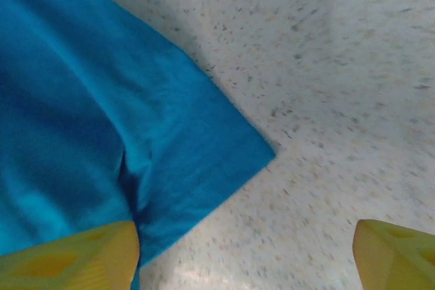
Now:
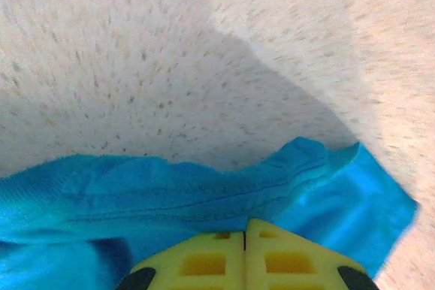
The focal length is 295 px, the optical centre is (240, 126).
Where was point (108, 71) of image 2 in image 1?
out of view
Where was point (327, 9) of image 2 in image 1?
out of view
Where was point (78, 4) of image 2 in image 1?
out of view
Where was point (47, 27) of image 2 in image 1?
out of view
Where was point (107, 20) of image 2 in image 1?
out of view
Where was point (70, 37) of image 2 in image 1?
out of view
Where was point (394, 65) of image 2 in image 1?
out of view
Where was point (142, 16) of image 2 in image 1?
out of view
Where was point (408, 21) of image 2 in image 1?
out of view
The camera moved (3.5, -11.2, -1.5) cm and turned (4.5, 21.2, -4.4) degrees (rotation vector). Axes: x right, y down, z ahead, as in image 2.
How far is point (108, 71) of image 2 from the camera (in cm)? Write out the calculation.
Match in image 1: out of view, so can't triangulate
Estimated depth ~ 19.8 cm
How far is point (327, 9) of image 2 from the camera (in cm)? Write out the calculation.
Match in image 1: out of view, so can't triangulate
Estimated depth ~ 24.5 cm
